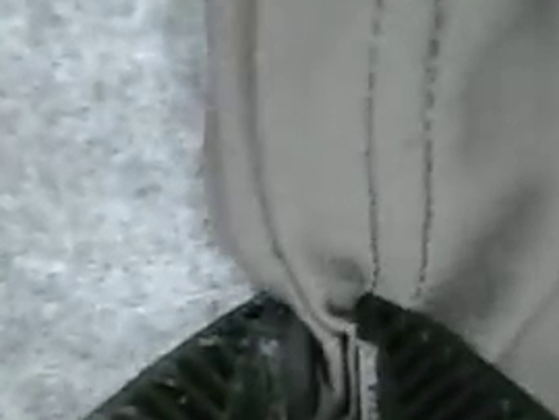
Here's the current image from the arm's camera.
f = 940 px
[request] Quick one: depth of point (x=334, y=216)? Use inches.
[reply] 4.4 inches
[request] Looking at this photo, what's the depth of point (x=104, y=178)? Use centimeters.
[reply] 11.6 centimeters
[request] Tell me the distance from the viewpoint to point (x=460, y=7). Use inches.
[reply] 3.9 inches
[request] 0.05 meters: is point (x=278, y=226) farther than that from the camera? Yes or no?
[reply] yes
